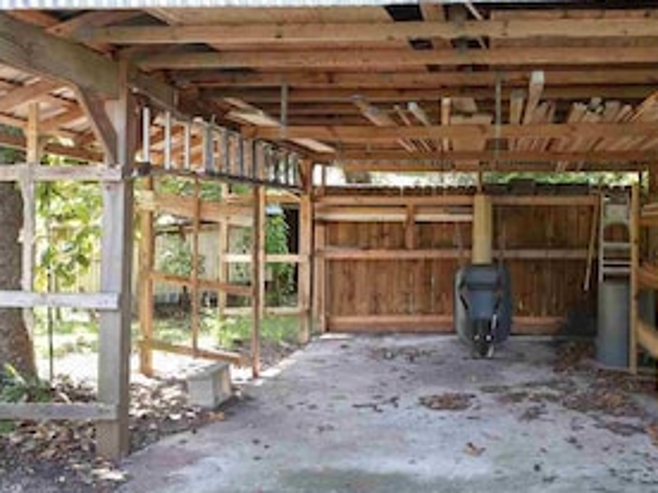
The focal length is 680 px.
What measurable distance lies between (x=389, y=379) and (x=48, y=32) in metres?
4.20

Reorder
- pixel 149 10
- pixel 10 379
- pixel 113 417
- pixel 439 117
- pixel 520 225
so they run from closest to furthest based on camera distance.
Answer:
pixel 149 10 → pixel 113 417 → pixel 10 379 → pixel 439 117 → pixel 520 225

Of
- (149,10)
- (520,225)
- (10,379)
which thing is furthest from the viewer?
(520,225)

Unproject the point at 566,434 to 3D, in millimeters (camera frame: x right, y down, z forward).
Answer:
(1700, 1339, 4676)

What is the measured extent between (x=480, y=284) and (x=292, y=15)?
4.15 meters

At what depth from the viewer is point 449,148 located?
8.03 meters

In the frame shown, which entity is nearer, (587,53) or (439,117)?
(587,53)

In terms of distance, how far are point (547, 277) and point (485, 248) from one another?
1.75 metres

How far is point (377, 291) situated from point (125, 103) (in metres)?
5.51

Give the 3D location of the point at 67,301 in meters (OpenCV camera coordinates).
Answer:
(-1.54, 0.32, 4.56)

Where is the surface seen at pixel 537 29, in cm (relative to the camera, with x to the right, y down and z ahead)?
(115, -120, 354)

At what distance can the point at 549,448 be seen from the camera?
438 cm

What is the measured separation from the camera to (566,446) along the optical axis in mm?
4411

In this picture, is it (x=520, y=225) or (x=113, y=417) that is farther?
(x=520, y=225)

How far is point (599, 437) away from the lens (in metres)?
4.56

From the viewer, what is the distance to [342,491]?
3.90 m

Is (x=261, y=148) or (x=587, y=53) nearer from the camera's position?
(x=587, y=53)

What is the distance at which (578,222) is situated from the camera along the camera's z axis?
8.73 meters

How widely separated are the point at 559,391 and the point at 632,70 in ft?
9.64

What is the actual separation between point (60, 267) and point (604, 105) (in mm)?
6219

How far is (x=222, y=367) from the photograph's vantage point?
5.90 metres

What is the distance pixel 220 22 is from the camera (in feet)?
13.1

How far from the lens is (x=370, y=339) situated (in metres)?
8.95
